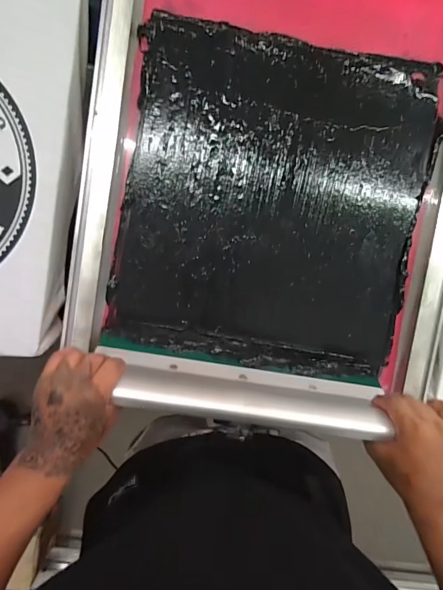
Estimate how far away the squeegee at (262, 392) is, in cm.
46.5
